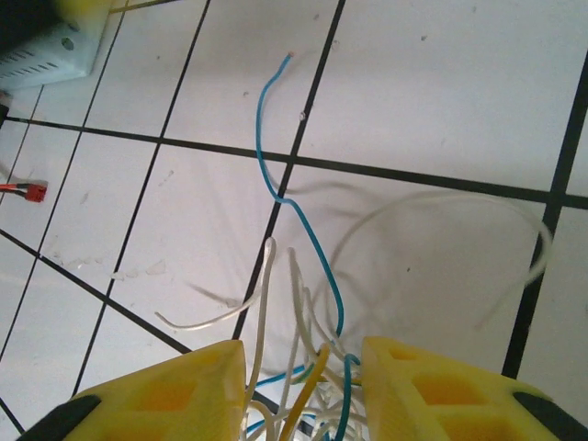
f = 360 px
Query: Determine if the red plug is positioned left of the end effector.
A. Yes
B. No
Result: A.
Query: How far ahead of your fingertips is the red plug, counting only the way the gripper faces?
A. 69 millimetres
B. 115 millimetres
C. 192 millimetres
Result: C.
